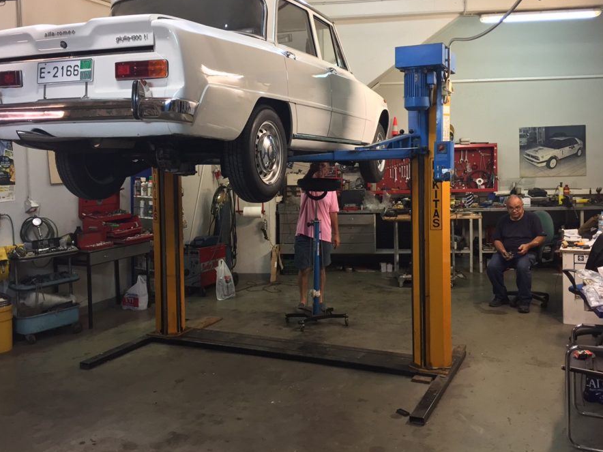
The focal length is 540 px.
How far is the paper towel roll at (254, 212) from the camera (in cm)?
803.1
